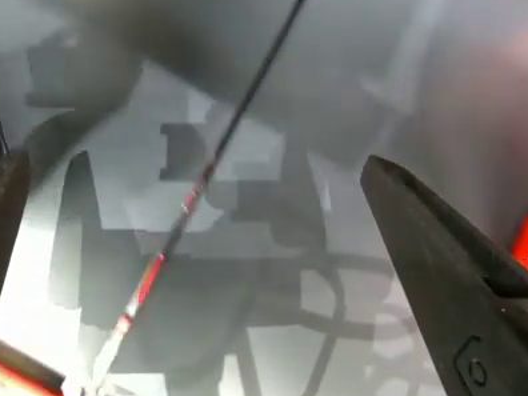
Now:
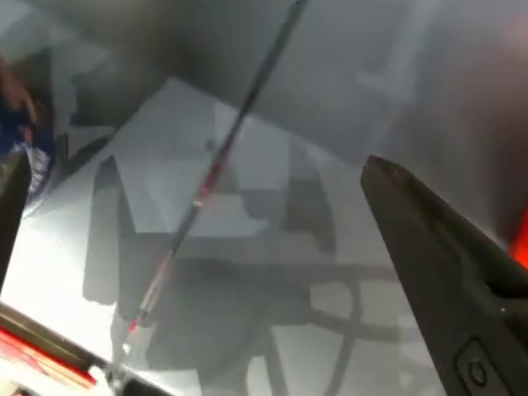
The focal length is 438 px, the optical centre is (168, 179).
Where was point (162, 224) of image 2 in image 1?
[147, 223]
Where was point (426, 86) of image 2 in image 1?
[426, 94]
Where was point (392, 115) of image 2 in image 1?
[391, 122]
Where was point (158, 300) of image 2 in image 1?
[139, 306]
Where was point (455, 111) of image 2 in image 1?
[454, 122]
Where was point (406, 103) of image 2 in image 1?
[405, 111]
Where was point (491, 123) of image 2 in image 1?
[489, 136]
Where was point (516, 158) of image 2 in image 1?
[513, 173]
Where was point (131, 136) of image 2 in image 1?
[119, 129]
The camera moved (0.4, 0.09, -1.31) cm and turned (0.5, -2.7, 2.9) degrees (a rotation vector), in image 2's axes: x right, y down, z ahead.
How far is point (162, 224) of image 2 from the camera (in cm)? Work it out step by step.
Match in image 1: (147, 223)
Lens distortion: small
Without the rotation = (147, 223) rotated by (-0.5, 2.7, -2.9) degrees = (170, 227)
Parallax in x = 170 - 162 = 8 px, too small to triangulate
Depth by eye ~ 20.4 cm
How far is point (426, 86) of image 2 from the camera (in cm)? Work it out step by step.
Match in image 1: (426, 94)
Lens distortion: small
Without the rotation = (426, 94) rotated by (-0.5, 2.7, -2.9) degrees = (449, 82)
Parallax in x = 449 - 426 = 23 px
Pixels from centre = 449 - 168 = 281 px
Depth = (focal length * move right - pixels from centre * move ahead) / parallax = (438 * 0.4 - 281 * (-1.31)) / 23 = (175.2 - (-368.11)) / 23 = 543.31 / 23 = 23.6 cm
